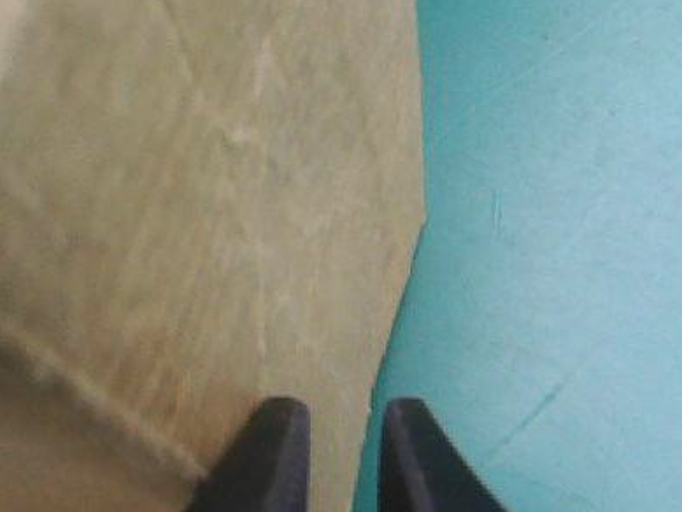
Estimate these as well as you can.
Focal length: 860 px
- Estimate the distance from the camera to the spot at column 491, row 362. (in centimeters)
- about 22.8 centimetres
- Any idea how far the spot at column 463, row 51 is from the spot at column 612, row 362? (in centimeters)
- about 9.9 centimetres
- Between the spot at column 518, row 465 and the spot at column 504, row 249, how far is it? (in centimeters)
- about 5.7 centimetres
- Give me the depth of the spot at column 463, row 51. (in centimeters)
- about 25.5 centimetres
